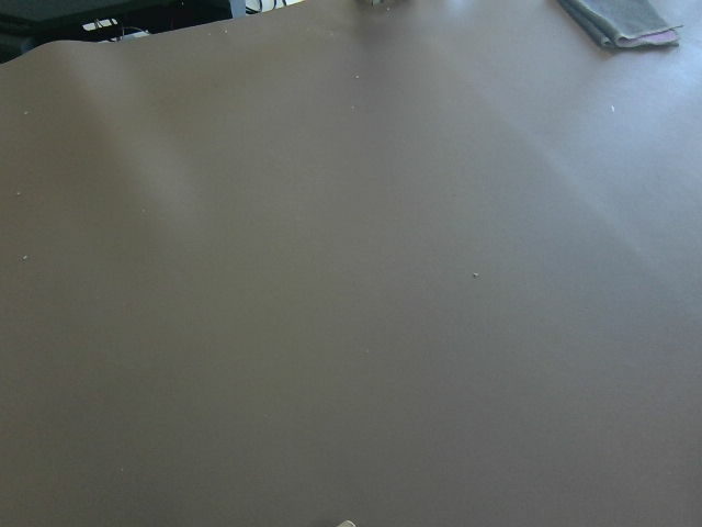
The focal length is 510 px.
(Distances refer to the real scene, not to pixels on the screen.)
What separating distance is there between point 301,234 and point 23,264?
0.186 metres

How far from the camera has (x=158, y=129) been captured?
0.420 metres

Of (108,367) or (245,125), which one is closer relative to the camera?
(108,367)

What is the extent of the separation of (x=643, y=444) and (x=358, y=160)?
0.960 feet

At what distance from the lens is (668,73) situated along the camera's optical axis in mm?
577

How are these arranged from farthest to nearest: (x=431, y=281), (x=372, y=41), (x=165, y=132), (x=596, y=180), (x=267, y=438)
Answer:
(x=372, y=41) > (x=596, y=180) > (x=165, y=132) > (x=431, y=281) > (x=267, y=438)

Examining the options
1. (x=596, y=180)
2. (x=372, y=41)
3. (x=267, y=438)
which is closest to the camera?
(x=267, y=438)

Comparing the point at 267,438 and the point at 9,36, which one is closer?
the point at 267,438

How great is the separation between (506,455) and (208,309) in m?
0.210

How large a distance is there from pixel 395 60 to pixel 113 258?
1.097ft

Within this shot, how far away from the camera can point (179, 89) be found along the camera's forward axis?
0.449m

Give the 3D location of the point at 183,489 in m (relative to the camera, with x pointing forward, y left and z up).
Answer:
(0.278, 0.091, -0.121)

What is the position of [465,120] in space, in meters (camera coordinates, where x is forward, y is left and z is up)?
(0.481, -0.107, 0.138)

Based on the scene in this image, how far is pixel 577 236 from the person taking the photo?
419 millimetres

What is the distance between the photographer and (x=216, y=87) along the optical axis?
0.457 m

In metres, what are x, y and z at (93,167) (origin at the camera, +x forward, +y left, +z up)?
(0.388, 0.196, 0.075)

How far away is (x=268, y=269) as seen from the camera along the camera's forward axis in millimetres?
361

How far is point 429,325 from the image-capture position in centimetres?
35.5

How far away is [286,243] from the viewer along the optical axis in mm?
375

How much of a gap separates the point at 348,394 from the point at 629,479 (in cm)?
18.1

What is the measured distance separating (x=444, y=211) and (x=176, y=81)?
10.37 inches

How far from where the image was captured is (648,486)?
31.3 centimetres

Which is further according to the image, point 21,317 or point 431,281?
point 431,281
